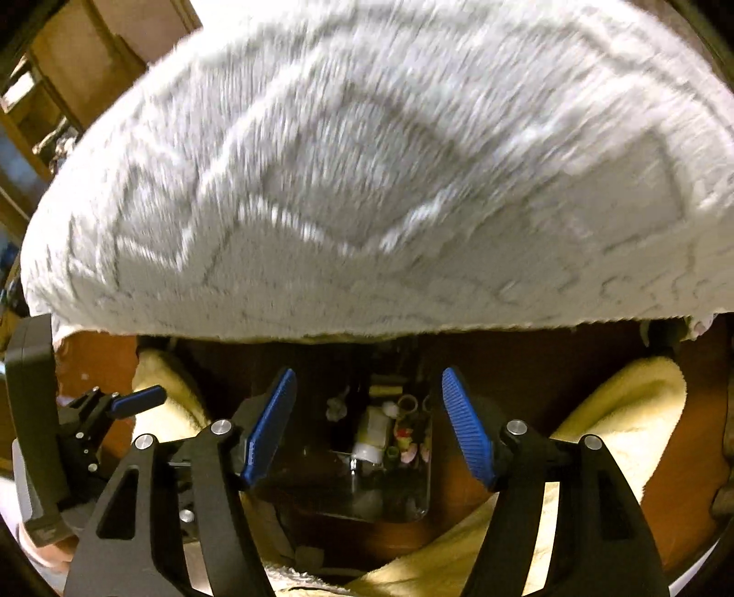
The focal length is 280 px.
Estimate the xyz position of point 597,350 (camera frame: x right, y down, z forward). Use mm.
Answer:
(361, 75, 328)

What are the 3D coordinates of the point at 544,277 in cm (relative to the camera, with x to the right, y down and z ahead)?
(7.3, -1.0, 9.9)

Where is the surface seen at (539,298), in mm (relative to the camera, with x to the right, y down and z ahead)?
(82, -2, 115)

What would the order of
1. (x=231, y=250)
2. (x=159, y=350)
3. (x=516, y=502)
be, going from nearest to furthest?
(x=516, y=502) < (x=231, y=250) < (x=159, y=350)

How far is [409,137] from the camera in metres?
0.065

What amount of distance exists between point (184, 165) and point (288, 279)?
66 millimetres

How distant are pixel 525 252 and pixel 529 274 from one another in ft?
0.051

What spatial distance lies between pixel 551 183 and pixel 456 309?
0.259 feet

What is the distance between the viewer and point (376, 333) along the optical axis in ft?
0.555

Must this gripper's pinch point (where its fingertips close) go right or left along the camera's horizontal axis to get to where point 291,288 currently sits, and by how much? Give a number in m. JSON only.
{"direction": "left", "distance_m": 0.035}

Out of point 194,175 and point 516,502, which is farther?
point 194,175

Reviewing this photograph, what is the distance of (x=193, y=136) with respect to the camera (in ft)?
0.237

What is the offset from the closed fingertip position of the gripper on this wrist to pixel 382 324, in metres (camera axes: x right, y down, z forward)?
(0.008, -0.024, 0.027)

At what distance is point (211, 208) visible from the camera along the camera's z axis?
0.089 m

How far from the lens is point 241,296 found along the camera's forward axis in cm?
13.7

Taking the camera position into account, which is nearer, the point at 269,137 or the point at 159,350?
the point at 269,137

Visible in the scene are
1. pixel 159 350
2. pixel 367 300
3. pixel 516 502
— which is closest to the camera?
pixel 516 502

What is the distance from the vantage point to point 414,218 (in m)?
0.083

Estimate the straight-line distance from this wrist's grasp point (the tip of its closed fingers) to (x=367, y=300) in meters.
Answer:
0.038

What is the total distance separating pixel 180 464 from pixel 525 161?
0.424 ft

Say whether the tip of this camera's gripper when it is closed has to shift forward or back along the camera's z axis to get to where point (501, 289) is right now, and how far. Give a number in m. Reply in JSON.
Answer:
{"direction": "back", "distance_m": 0.019}

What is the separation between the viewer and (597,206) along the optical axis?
6.3 centimetres

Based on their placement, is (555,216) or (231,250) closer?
(555,216)

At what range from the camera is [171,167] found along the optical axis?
0.079 meters

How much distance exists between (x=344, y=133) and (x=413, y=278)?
0.062 metres

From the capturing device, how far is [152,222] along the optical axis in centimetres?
9.7

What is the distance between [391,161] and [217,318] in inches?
5.80
